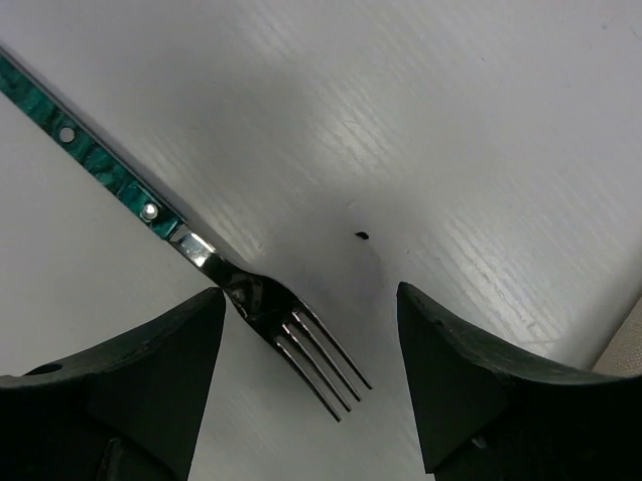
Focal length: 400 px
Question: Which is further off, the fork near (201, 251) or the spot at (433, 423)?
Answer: the fork near (201, 251)

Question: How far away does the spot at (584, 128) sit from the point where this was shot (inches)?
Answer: approximately 5.9 in

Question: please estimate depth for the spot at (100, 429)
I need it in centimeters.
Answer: approximately 6.7 cm

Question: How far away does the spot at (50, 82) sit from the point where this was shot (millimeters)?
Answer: approximately 162 mm

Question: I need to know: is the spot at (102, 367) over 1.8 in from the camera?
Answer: yes

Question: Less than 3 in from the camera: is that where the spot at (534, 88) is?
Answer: no

